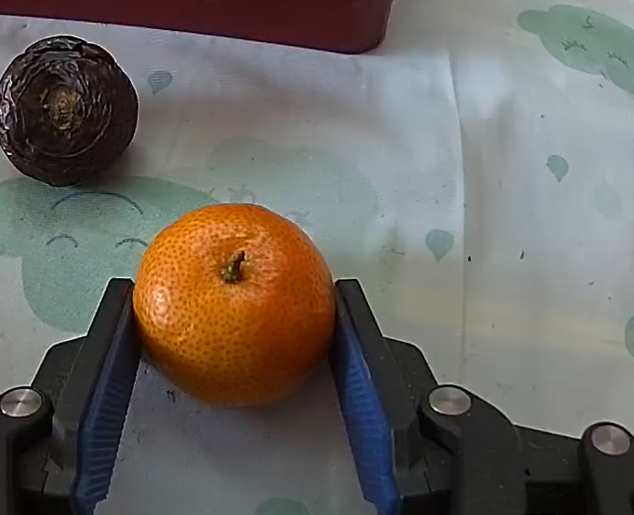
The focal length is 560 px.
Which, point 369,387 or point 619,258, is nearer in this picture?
point 369,387

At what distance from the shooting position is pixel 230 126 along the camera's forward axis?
15.3cm

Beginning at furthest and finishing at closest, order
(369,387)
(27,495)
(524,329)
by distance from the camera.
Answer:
(524,329)
(369,387)
(27,495)

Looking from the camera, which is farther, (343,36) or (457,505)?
(343,36)

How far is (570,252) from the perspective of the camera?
148 mm

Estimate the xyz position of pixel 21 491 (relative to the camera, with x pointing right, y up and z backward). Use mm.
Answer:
(-37, -33, -63)

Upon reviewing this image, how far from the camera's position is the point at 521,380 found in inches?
5.16

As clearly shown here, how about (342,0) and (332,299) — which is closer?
(332,299)

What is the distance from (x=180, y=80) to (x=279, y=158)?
4.0 centimetres

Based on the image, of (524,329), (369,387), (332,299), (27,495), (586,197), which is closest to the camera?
(27,495)

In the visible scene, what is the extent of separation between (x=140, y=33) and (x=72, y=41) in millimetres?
47

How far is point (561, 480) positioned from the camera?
7.4 cm

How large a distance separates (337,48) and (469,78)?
0.146ft

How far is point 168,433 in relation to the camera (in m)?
0.117

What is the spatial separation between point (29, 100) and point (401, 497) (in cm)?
11.9

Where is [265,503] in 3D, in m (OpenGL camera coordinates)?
(-0.009, -0.054, -0.113)

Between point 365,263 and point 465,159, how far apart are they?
1.80 inches

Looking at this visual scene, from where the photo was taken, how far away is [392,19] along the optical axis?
0.590 ft

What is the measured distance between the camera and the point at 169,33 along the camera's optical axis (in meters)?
0.166

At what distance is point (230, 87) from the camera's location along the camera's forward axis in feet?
0.521

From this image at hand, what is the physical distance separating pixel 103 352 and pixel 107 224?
0.179 feet

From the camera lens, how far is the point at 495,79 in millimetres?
173

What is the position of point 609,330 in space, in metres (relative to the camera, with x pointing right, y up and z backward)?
(0.081, -0.023, -0.139)
